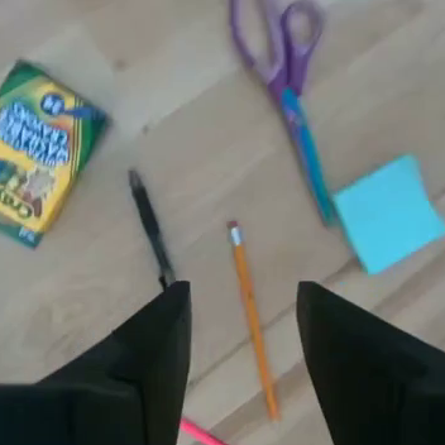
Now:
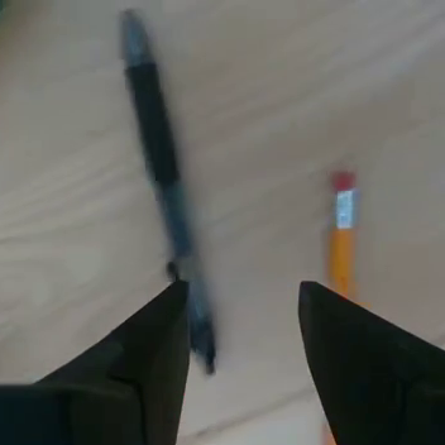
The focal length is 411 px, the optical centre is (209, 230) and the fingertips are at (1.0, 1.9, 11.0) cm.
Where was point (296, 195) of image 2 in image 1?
[213, 234]
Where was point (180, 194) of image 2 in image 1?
[160, 239]
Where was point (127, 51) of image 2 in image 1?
[132, 183]
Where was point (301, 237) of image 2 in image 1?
[219, 253]
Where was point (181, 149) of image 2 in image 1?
[159, 220]
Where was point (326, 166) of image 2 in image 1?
[222, 219]
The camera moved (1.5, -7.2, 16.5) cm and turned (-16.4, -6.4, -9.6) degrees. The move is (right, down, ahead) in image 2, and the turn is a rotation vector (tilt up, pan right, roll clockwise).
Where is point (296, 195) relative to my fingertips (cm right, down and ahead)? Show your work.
Match in image 1: (213, 234)
Lens distortion: small
With the camera's turn undone = (213, 234) rotated by (16.4, 6.4, 9.6) degrees = (270, 118)
Parallax in y = 118 - 195 = -77 px
Pixels from centre = 118 - 230 = -112 px
Depth = (focal length * move down - pixels from centre * move ahead) / parallax = (411 * (-7.2) - (-112) * 16.5) / (-77) = (-2959.2 - (-1848)) / (-77) = -1111.2 / (-77) = 14.4 cm
Right of the camera = (x - centre x) * depth / focal length = (296 - 209) * 14.4 / 411 = 3.0 cm
Down from the camera = (y - centre y) * depth / focal length = (195 - 230) * 14.4 / 411 = -1.2 cm
Offset = (right, down, depth) - fingertips = (3.0, -1.2, 14.4) - (1.0, 1.9, 11.0) = (2.0, -3.1, 3.4) cm
Would closing now pinch that exact spot? no
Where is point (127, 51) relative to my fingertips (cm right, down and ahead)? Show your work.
Match in image 1: (132, 183)
Lens distortion: small
With the camera's turn undone = (132, 183) rotated by (16.4, 6.4, 9.6) degrees = (194, 49)
Parallax in x = 194 - 127 = 67 px
Pixels from centre = 194 - 209 = -15 px
Depth = (focal length * move right - pixels from centre * move ahead) / parallax = (411 * 1.5 - (-15) * 16.5) / 67 = (616.5 - (-247.5)) / 67 = 864 / 67 = 12.9 cm
Right of the camera = (x - centre x) * depth / focal length = (127 - 209) * 12.9 / 411 = -2.6 cm
Down from the camera = (y - centre y) * depth / focal length = (51 - 230) * 12.9 / 411 = -5.6 cm
Offset = (right, down, depth) - fingertips = (-2.6, -5.6, 12.9) - (1.0, 1.9, 11.0) = (-3.6, -7.5, 1.9) cm
Would closing now pinch that exact spot? no
